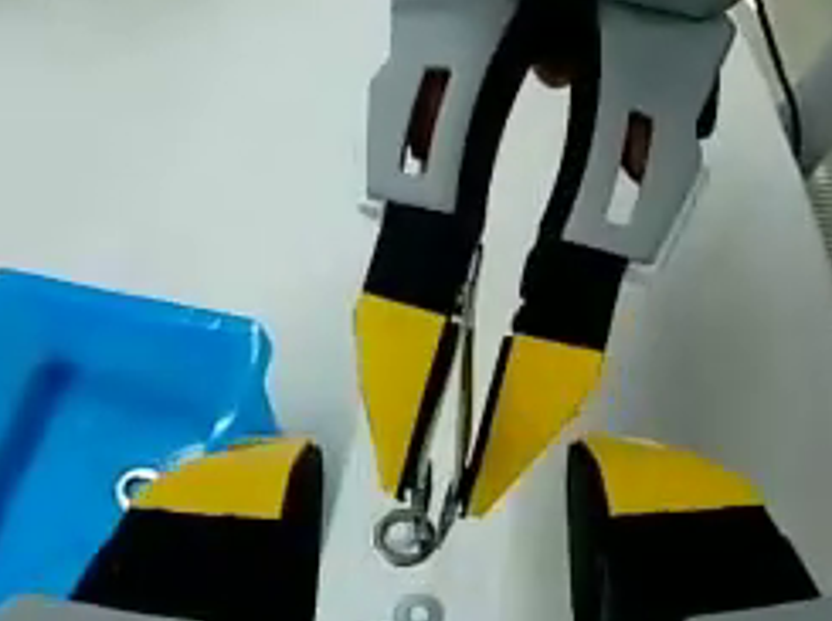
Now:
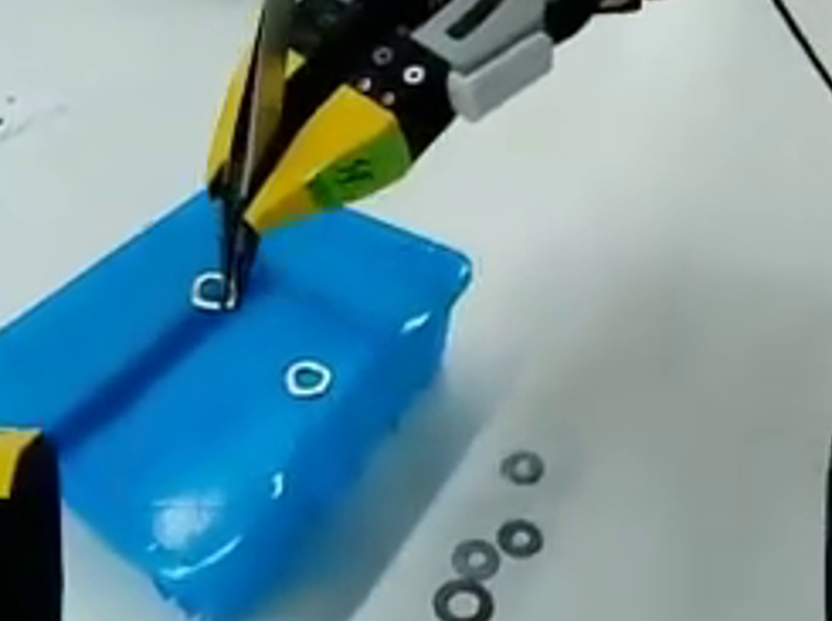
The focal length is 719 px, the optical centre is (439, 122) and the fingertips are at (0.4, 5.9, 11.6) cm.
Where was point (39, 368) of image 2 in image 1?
out of view
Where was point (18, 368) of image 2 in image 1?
out of view
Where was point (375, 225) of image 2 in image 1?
[151, 305]
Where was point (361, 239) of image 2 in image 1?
[142, 322]
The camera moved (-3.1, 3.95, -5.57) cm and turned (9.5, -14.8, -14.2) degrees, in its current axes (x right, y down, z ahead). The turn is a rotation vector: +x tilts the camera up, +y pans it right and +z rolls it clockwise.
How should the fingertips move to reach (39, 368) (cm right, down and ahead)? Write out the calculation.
Match in image 1: out of view, so can't triangulate
Depth ≈ 22.6 cm
Right of the camera ≈ -14.9 cm
Down from the camera ≈ 9.1 cm
From the fingertips = (right, down, depth) - fingertips = (-14.9, 9.1, 22.6) - (0.4, 5.9, 11.6) = (-15.3, 3.2, 11.0) cm
Would closing now pinch that exact spot? no
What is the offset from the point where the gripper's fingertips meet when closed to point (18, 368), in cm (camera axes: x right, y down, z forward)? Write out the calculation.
Match in image 1: out of view, so can't triangulate
Depth ≈ 21.7 cm
Right of the camera ≈ -15.2 cm
Down from the camera ≈ 8.9 cm
From the fingertips = (right, down, depth) - fingertips = (-15.2, 8.9, 21.7) - (0.4, 5.9, 11.6) = (-15.6, 3.0, 10.1) cm
Would closing now pinch that exact spot? no
